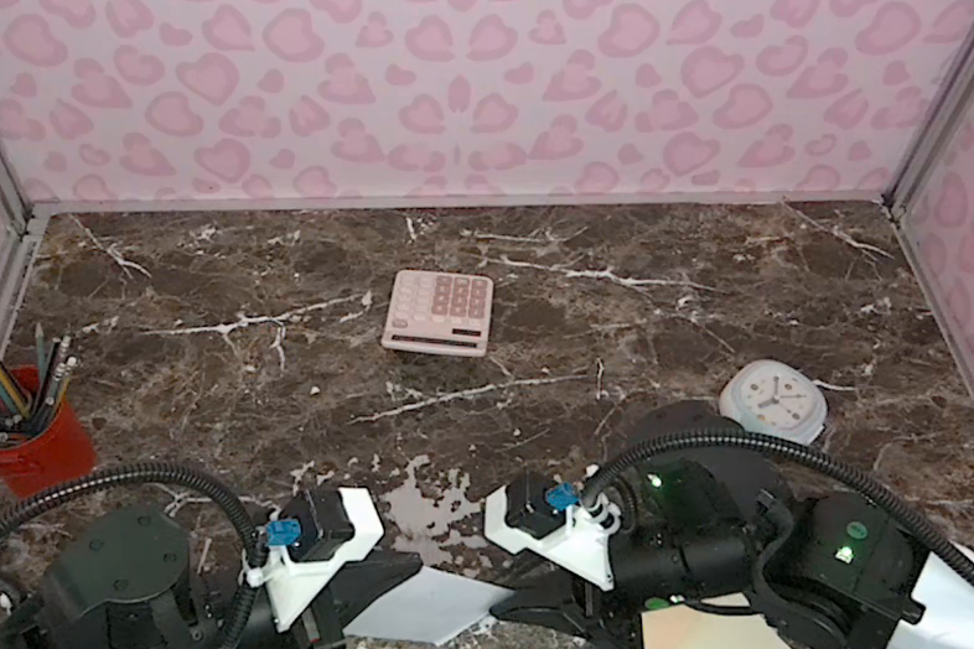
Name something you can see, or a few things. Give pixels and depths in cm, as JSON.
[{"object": "pink calculator", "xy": [436, 313], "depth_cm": 109.3}]
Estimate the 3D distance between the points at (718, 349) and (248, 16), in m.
0.67
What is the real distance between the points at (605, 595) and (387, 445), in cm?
43.0
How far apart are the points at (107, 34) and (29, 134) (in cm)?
20.2
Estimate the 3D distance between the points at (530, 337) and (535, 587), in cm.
48.9
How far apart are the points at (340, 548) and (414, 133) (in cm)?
75.3
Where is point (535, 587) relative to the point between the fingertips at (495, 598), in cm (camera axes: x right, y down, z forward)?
2.4, -2.3, -4.6
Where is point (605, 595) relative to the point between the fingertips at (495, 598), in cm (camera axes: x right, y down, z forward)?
6.4, -2.9, -7.9
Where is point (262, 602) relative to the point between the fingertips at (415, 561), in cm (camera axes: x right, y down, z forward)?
-9.0, 0.3, -7.0
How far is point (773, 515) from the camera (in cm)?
55.3
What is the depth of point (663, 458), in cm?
54.6
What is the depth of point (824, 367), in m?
1.06
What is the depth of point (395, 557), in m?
0.59
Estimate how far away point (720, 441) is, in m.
0.53
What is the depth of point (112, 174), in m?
1.24
